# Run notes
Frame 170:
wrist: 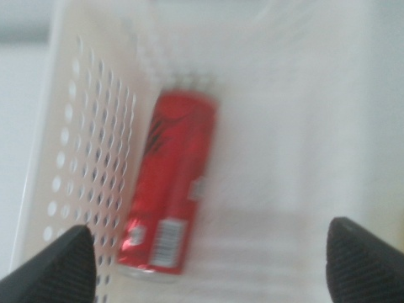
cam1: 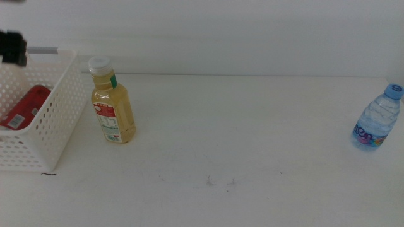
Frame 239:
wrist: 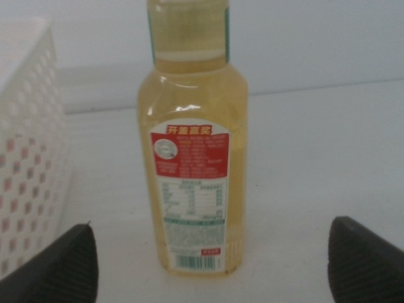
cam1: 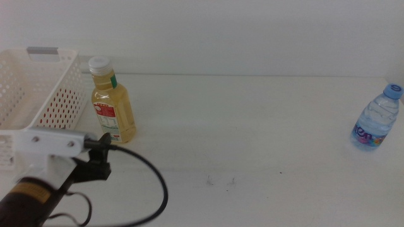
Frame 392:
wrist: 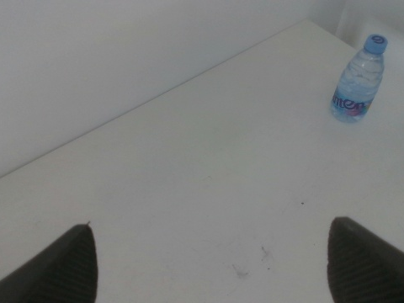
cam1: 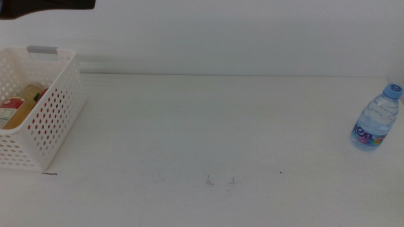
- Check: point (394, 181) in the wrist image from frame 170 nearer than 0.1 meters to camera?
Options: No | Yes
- No
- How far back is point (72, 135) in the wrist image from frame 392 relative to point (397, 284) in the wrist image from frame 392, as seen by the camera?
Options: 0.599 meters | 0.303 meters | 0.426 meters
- 0.599 meters
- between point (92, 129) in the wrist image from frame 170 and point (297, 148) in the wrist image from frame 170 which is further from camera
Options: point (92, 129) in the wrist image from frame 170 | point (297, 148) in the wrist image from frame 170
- point (297, 148) in the wrist image from frame 170
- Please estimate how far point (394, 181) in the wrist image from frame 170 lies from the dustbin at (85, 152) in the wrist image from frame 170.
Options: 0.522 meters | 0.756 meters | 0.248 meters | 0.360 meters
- 0.248 meters
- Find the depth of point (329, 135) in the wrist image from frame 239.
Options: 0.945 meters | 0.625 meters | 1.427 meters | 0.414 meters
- 0.414 meters
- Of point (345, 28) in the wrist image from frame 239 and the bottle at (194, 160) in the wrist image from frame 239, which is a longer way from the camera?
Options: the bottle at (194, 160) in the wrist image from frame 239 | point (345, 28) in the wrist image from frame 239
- point (345, 28) in the wrist image from frame 239
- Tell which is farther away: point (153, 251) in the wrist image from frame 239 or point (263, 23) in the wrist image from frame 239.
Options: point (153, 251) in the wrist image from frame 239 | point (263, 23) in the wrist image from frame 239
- point (263, 23) in the wrist image from frame 239
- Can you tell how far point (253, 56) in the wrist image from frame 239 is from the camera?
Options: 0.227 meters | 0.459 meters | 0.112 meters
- 0.459 meters
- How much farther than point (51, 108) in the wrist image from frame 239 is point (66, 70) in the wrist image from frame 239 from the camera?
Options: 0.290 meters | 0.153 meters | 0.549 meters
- 0.153 meters
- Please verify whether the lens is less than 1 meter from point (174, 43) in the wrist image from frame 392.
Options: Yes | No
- Yes
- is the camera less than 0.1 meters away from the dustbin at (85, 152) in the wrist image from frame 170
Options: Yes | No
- No
